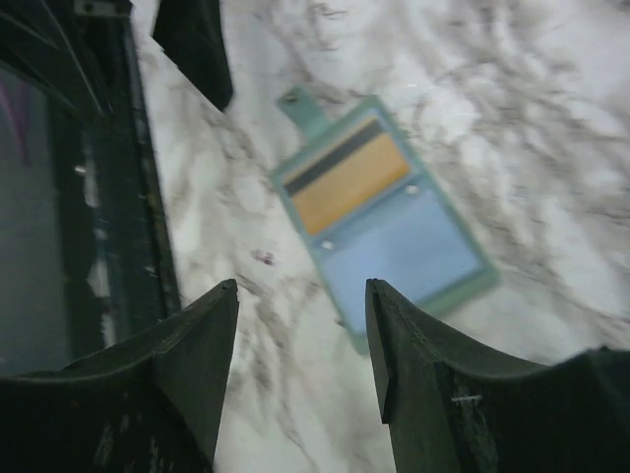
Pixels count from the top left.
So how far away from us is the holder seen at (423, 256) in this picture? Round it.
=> 26 cm
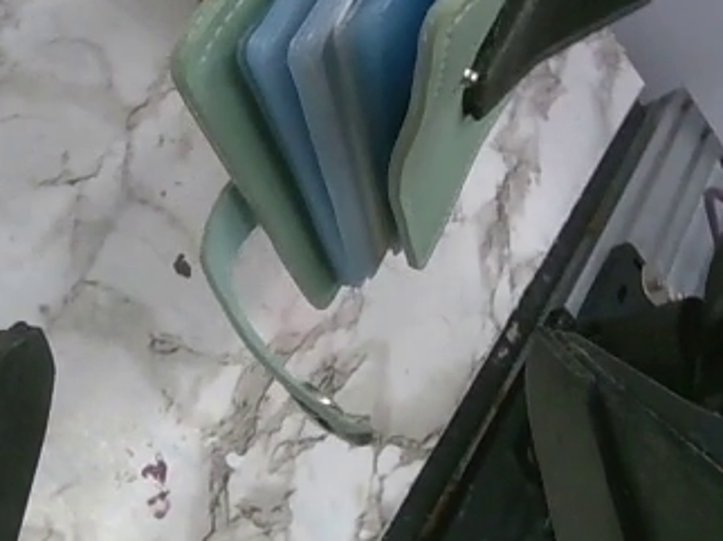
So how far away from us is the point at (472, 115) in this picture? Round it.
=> 20 cm
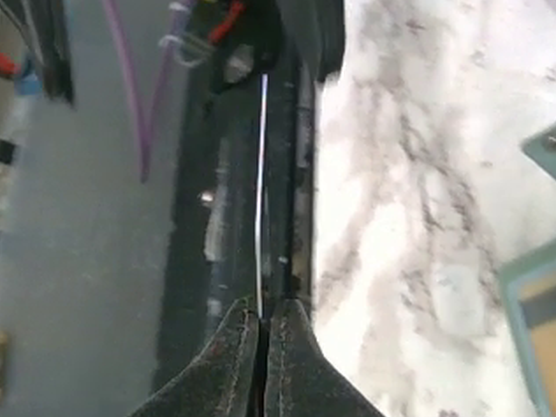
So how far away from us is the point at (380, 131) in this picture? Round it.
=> 38 cm
